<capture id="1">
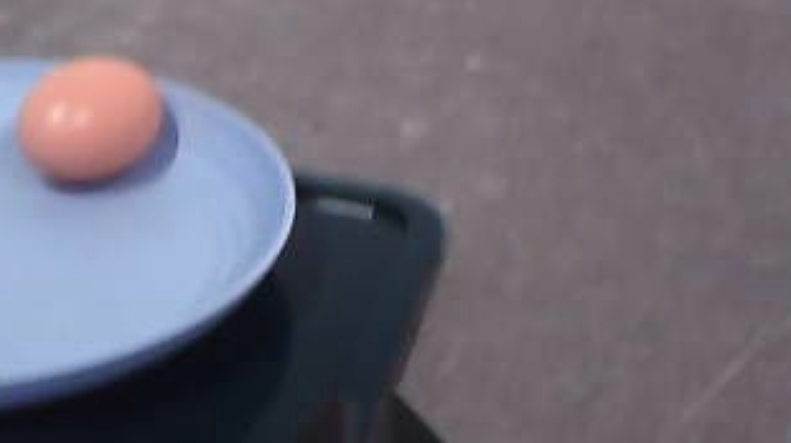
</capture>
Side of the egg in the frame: left.
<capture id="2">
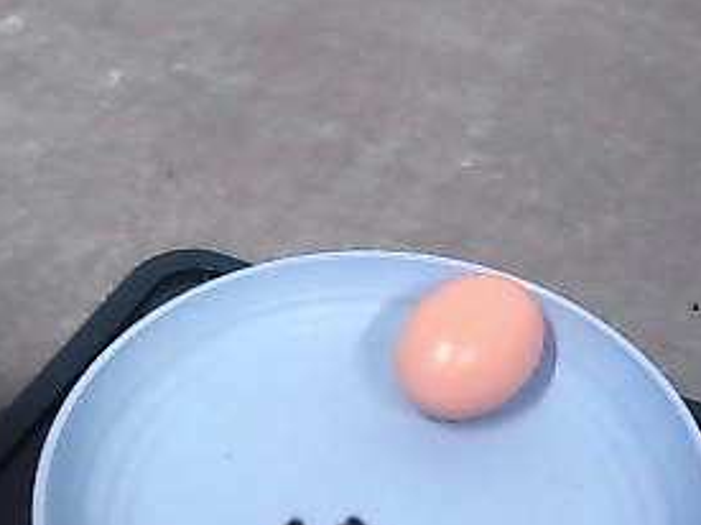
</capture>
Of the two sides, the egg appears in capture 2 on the right.
